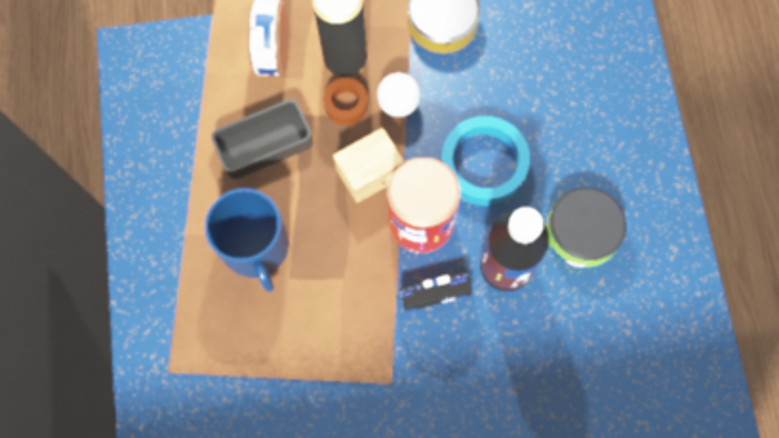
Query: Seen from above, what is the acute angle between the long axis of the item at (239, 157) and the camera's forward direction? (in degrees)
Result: 69 deg.
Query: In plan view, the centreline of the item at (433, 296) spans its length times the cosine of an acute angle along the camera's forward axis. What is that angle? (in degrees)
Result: 79 deg.
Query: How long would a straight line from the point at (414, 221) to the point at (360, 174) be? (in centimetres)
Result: 11.2 cm.
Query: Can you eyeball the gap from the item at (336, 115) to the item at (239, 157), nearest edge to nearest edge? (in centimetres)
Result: 2.7 cm.
